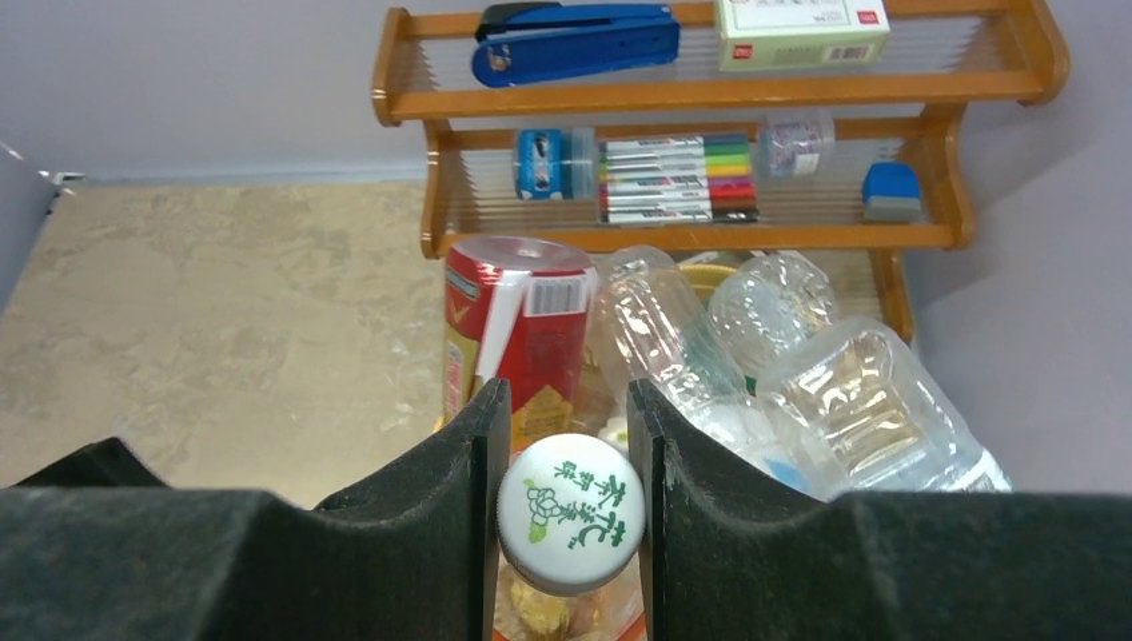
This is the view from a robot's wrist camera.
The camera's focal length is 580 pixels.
The cap at column 572, row 493 is approximately 3 cm in width.
The cap at column 572, row 493 has a depth from the camera of 11 cm.
The depth of the blue stapler at column 592, row 39 is 42 cm.
